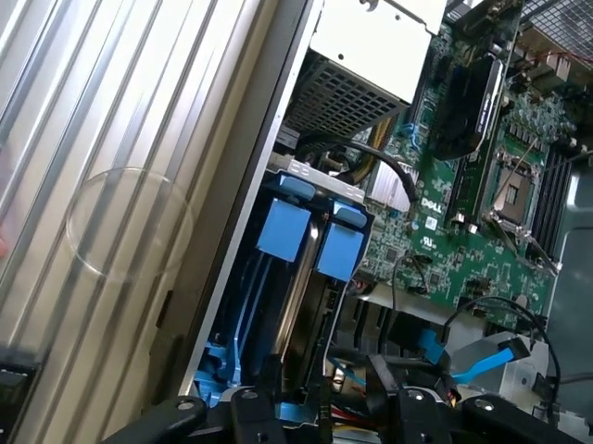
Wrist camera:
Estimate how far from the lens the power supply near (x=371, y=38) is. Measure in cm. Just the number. 18.4
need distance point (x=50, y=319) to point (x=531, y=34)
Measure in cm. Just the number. 53.4
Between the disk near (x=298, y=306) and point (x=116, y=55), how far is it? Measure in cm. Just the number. 26.2
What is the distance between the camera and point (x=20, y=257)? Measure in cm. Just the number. 27.2
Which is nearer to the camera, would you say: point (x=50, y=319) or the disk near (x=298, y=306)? disk near (x=298, y=306)
